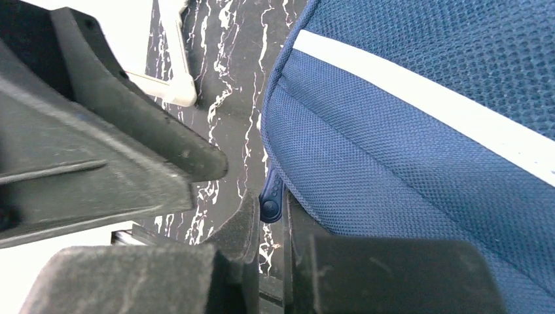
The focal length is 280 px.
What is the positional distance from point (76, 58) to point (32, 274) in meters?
0.55

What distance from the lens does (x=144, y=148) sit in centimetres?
10.8

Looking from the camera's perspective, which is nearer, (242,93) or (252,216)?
(252,216)

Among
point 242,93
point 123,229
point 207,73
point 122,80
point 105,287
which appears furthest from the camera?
point 123,229

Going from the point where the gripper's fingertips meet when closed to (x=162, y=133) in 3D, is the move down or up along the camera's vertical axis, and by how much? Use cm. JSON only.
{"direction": "up", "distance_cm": 3.3}

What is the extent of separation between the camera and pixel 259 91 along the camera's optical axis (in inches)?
14.45

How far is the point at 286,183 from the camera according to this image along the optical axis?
0.468 feet

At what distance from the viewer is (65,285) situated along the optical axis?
0.102 feet

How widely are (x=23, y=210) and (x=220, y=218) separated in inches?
11.53

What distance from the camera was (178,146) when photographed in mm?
148

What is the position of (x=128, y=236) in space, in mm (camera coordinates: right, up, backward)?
(-310, -158, -584)

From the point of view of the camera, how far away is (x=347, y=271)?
1.26 inches

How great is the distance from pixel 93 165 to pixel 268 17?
13.03 inches

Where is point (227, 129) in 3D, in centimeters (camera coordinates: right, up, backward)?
(-7.2, 4.4, -40.3)

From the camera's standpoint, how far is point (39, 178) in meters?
0.11

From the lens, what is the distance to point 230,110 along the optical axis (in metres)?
0.40

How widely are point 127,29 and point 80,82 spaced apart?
1.814 ft

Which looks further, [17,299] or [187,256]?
[17,299]

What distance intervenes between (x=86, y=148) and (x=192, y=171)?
0.05 metres

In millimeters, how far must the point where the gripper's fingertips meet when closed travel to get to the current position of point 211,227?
284

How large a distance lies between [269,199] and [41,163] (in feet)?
0.30

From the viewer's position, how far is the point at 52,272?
0.03 meters

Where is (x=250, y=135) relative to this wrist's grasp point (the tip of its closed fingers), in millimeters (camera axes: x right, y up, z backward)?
(-33, 51, -221)

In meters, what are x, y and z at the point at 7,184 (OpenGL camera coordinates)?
(-0.104, -0.009, -0.108)

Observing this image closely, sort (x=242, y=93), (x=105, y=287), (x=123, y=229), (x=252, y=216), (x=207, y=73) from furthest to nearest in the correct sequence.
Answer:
(x=123, y=229) → (x=207, y=73) → (x=242, y=93) → (x=252, y=216) → (x=105, y=287)

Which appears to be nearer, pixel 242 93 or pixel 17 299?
pixel 242 93

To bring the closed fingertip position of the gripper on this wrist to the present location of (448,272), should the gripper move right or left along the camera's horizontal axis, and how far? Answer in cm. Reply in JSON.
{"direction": "right", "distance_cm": 2.1}
